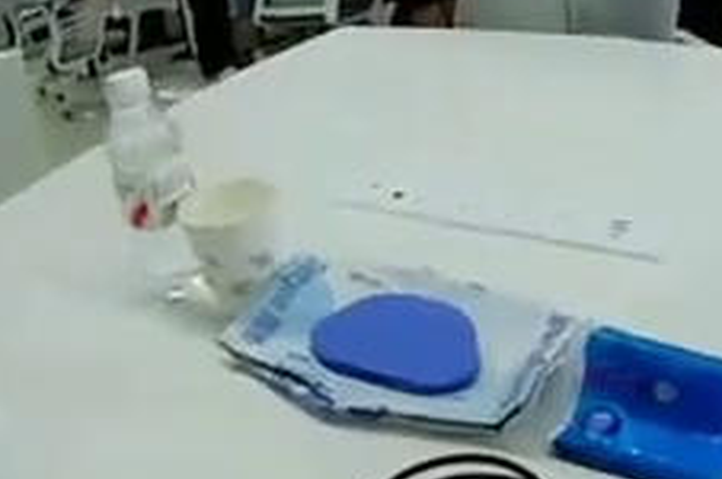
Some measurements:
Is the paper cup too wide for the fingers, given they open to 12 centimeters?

no

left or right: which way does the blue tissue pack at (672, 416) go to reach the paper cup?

left

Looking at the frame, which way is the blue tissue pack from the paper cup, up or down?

down

